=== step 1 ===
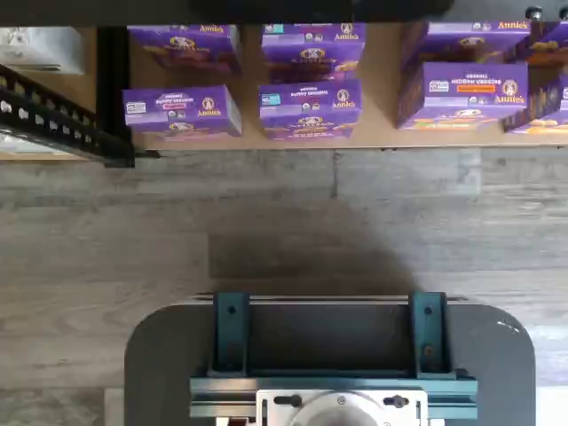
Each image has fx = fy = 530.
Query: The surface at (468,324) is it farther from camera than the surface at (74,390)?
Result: No
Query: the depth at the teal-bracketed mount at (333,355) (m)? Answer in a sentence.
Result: I'd say 0.676m.
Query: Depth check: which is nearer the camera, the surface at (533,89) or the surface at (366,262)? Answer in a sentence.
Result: The surface at (533,89) is closest.
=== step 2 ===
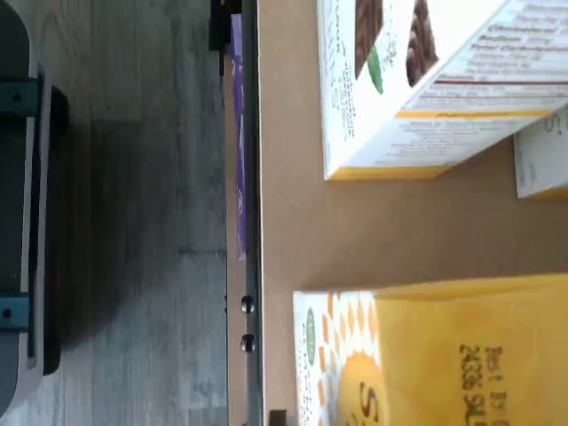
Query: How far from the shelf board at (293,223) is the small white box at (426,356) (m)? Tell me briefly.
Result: About 0.143m.
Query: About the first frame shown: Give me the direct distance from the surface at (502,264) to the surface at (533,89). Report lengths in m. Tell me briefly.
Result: Straight line: 0.334m.
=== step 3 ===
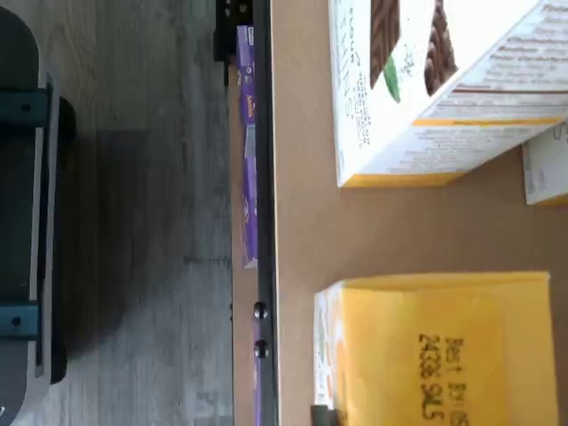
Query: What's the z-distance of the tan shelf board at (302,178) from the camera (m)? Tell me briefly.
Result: 0.252m or so.
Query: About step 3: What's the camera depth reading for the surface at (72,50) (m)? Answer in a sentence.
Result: I'd estimate 0.993m.
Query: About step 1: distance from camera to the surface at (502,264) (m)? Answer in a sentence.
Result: It's about 0.996m away.
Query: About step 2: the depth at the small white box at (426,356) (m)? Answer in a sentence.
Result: It's roughly 0.106m from the lens.
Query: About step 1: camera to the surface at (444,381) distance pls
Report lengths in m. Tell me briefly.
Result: Roughly 0.602m.
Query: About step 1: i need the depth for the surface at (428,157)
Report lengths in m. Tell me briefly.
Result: Roughly 1.000m.
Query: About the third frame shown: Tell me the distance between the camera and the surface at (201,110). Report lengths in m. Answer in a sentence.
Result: I'd estimate 1.009m.
